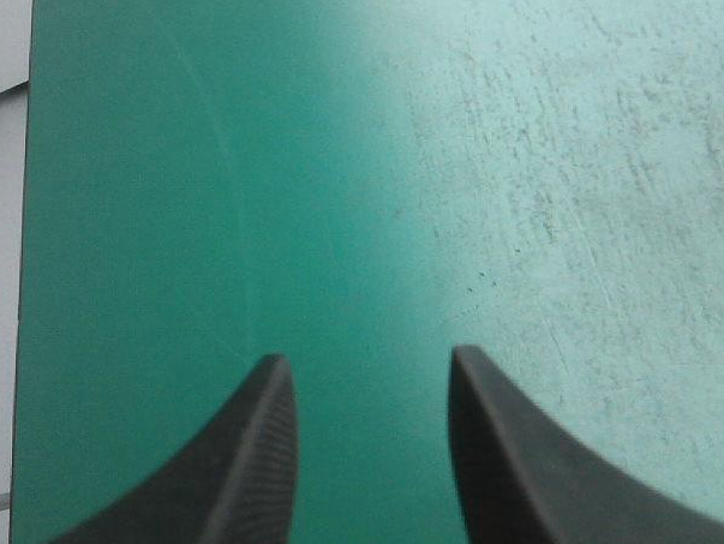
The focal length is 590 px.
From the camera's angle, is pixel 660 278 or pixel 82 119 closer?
pixel 660 278

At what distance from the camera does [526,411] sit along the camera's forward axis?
90mm

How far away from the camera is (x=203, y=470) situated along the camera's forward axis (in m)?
0.079

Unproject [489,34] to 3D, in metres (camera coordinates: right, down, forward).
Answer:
(0.102, -0.190, 0.467)

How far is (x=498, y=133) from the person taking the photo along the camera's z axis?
439 millimetres

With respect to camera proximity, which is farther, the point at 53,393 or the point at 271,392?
the point at 53,393

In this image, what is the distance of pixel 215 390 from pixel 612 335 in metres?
0.271

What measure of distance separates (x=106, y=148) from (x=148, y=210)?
0.267 feet

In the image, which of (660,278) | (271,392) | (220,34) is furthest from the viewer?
(220,34)

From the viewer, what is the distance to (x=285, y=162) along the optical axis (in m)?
0.474

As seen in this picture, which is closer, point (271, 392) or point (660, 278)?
point (271, 392)

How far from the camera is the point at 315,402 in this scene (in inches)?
16.17

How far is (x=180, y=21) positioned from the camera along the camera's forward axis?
21.49 inches

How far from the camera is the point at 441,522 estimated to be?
372 mm

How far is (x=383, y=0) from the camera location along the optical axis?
1.642ft

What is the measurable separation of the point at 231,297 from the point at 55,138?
0.242 metres

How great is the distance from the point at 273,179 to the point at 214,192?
0.051 m

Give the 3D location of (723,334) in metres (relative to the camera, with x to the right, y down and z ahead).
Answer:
(0.219, 0.038, 0.367)

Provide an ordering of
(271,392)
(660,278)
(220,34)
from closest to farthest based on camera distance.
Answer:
1. (271,392)
2. (660,278)
3. (220,34)

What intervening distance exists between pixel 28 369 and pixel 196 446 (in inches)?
17.85

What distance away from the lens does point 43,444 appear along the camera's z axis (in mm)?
448

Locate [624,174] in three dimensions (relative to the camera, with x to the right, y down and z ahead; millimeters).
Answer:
(181, -67, 409)

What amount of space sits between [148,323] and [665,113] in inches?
16.04
